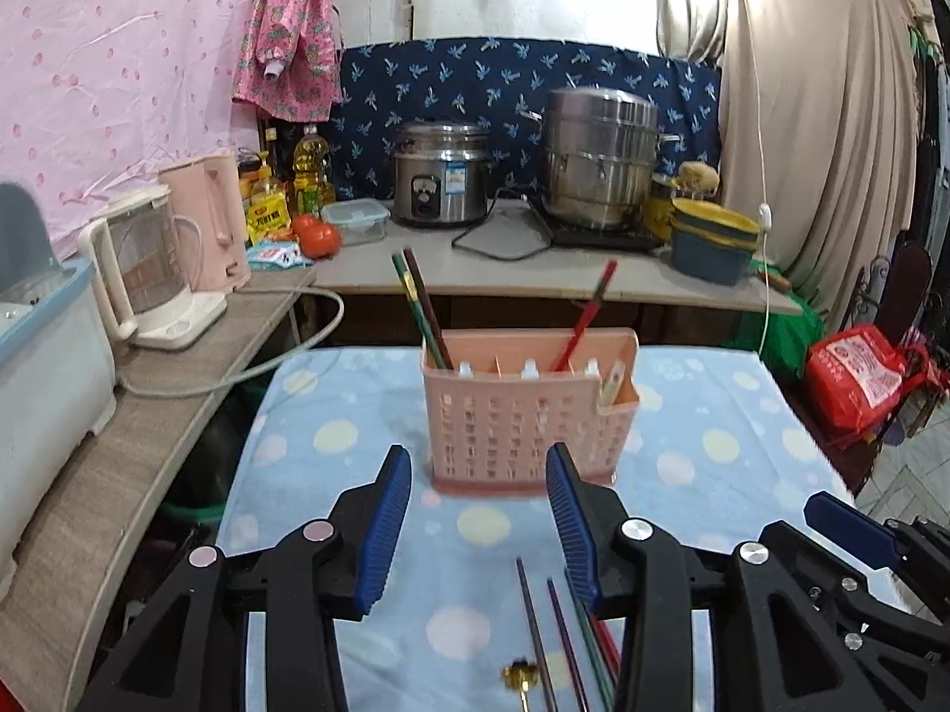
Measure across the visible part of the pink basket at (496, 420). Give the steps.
True size ≈ 17.7 cm
Edges: (427, 412), (637, 409)
Apparent size = √((637 - 427)² + (412 - 409)²) = 210 px
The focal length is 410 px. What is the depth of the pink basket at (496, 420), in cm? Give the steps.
Distance from the camera = focal length · true size / apparent size = 410 · 17.7 / 210 = 34.6 cm
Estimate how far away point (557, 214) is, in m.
0.90
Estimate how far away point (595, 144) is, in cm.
75.2
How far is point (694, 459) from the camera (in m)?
0.40
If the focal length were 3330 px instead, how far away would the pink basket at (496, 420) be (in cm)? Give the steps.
Distance from the camera = focal length · true size / apparent size = 3330 · 17.7 / 210 = 280.7 cm
